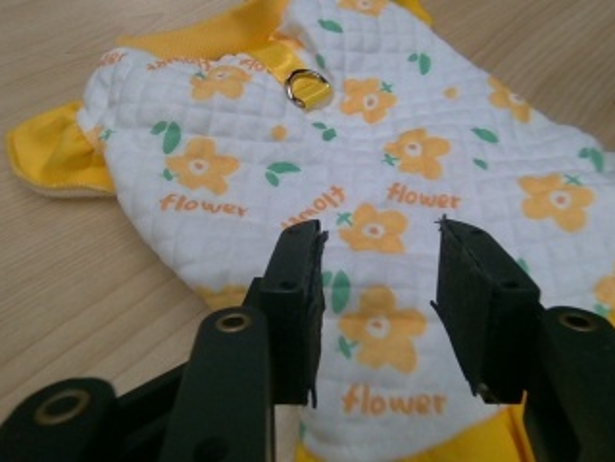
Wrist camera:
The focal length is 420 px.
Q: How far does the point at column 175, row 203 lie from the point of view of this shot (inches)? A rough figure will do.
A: About 6 inches.
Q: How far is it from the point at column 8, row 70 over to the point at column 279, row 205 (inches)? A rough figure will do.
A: About 7 inches.
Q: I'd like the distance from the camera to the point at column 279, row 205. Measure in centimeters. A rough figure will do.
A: About 17 centimeters.
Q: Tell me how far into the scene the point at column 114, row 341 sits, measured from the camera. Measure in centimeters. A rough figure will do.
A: About 15 centimeters.
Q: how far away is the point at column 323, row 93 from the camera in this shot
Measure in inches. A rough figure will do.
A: About 8 inches.
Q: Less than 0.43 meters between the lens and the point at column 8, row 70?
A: Yes.
